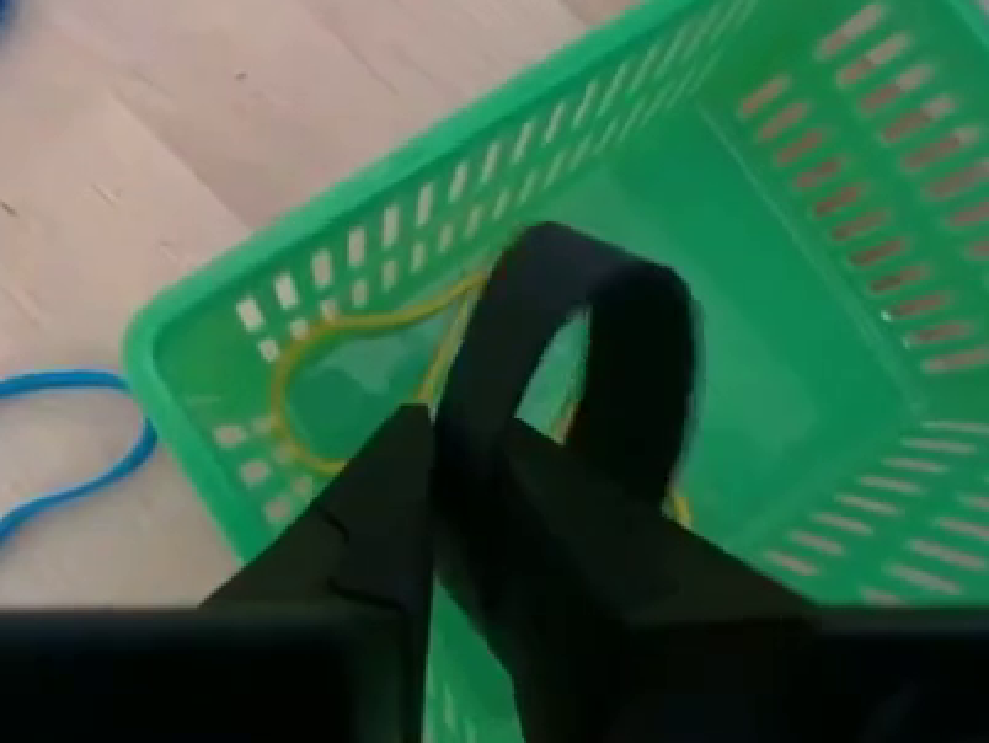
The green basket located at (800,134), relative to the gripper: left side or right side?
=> right
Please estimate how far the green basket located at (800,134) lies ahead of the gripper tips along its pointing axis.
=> 3.2 inches
